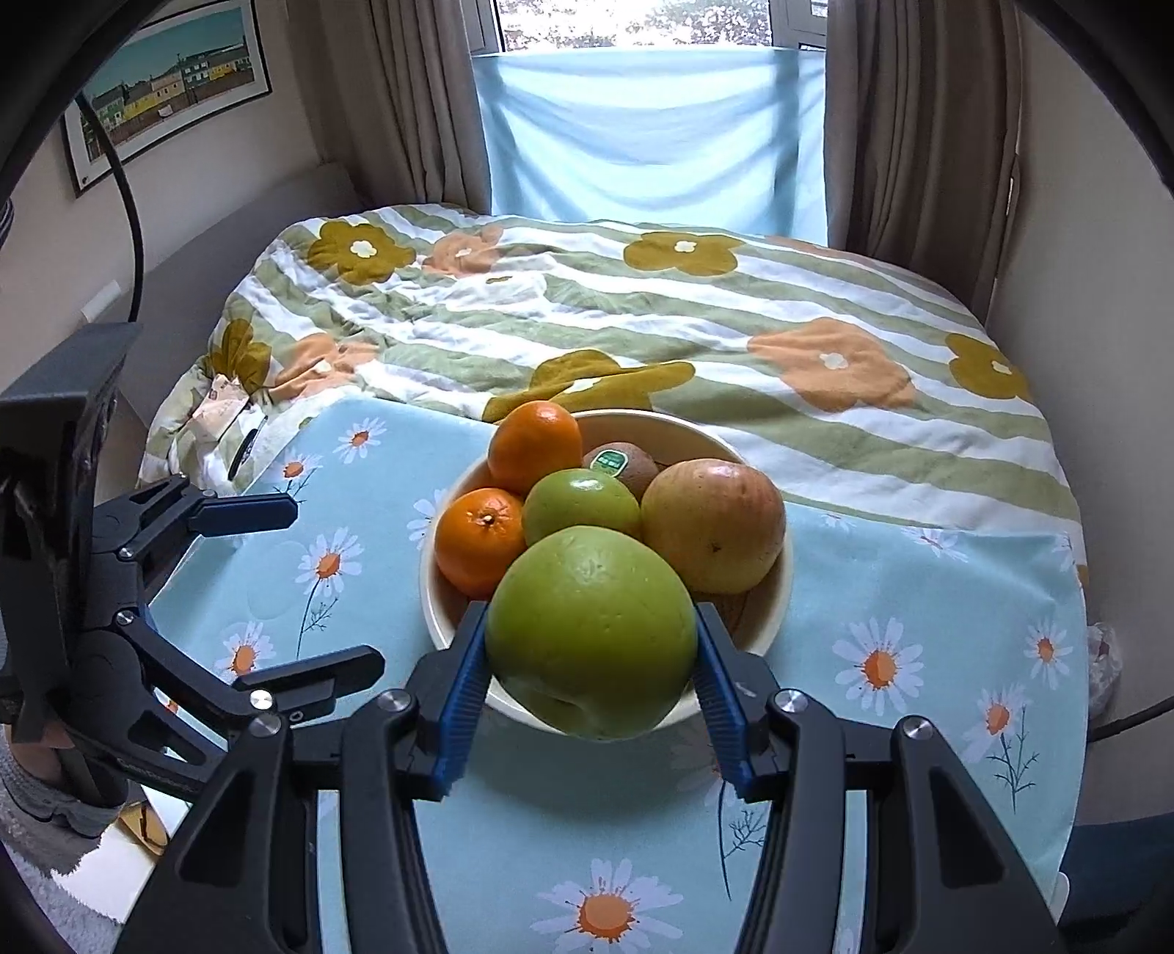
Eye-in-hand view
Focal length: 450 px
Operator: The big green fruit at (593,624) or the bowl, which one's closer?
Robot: the big green fruit
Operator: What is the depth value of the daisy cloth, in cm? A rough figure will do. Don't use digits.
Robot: seventeen centimetres
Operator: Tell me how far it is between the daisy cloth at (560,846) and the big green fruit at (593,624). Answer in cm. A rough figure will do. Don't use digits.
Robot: sixteen centimetres
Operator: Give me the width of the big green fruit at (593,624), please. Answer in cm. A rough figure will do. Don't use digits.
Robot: five centimetres
